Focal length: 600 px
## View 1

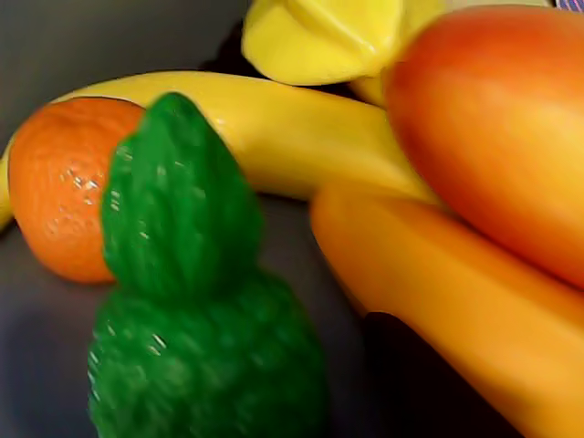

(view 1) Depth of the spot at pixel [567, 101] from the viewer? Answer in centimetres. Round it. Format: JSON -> {"answer_cm": 10}
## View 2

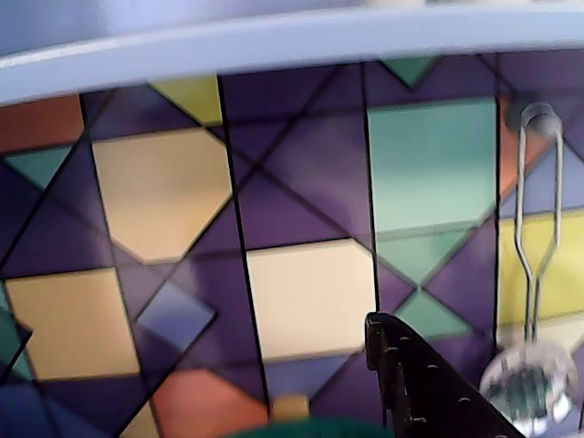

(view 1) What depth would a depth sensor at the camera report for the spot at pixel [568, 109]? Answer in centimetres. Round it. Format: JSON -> {"answer_cm": 10}
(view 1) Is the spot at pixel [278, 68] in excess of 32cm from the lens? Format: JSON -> {"answer": false}
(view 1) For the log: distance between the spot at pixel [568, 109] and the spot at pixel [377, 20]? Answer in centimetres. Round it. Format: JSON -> {"answer_cm": 7}
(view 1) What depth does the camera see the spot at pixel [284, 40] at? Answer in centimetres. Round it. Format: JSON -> {"answer_cm": 17}
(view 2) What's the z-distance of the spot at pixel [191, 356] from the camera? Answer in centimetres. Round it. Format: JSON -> {"answer_cm": 26}
